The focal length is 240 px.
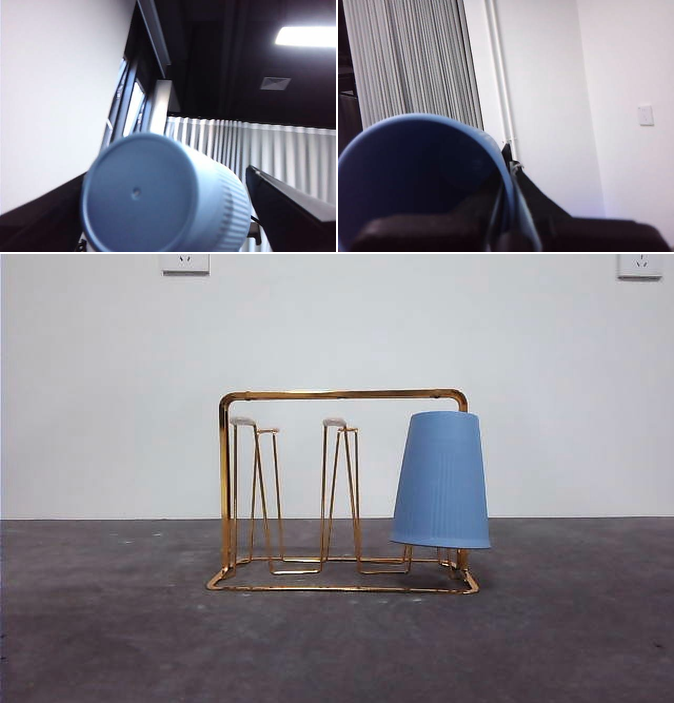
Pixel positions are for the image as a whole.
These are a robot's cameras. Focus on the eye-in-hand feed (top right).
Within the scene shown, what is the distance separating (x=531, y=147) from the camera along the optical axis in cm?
144.5

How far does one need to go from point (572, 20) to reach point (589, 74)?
318mm

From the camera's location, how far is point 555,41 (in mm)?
1370

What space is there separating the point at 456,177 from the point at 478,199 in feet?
0.35

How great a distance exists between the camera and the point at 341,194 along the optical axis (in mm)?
111

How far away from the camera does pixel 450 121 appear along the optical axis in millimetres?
103

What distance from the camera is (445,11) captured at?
155.2 cm

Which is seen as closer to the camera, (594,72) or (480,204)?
(480,204)

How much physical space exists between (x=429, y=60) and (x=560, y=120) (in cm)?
95.3

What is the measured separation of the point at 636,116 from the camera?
111.8 cm

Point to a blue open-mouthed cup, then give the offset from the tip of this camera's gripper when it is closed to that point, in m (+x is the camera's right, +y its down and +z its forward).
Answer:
(417, 173), offset (-0.062, 0.007, 0.027)

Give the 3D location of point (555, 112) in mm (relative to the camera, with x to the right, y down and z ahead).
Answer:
(268, -76, 1410)

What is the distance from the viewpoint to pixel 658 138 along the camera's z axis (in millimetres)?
1039

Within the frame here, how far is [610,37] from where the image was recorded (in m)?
1.16

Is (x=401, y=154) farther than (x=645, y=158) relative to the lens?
No

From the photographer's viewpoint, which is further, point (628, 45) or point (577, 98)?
point (577, 98)

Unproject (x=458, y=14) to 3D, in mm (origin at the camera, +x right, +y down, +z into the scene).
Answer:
(-333, -712, 1534)

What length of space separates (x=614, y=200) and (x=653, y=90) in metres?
0.68
